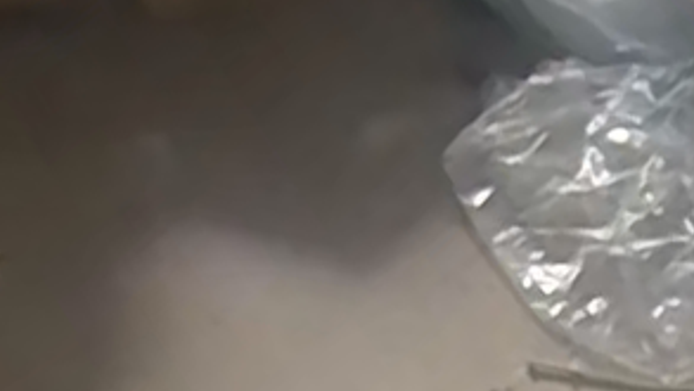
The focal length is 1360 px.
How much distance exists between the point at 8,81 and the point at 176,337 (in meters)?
0.281

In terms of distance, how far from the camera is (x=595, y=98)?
3.668ft

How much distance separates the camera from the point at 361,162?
1119 mm

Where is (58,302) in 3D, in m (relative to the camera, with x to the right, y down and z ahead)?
(-0.212, 0.078, 1.024)

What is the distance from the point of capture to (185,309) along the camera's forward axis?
1028 millimetres

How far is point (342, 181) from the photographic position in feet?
3.638

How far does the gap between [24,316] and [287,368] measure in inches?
7.82

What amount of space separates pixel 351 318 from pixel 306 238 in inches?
3.46

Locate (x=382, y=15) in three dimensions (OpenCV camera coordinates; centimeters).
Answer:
(3.3, -16.6, 125.0)

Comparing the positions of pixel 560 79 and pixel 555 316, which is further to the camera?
pixel 560 79

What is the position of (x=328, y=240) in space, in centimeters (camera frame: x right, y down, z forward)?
(-1.5, 3.6, 108.3)

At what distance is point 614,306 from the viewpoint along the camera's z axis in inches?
39.40

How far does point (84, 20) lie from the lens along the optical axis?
1.224 meters

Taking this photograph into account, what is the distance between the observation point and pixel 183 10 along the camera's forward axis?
1.225m

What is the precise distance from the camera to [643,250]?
3.308 feet

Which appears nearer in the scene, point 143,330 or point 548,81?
point 143,330

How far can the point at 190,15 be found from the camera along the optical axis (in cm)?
121.5

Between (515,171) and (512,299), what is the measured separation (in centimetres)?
11.9

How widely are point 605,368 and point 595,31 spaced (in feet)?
1.096

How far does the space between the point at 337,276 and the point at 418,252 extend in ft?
0.217
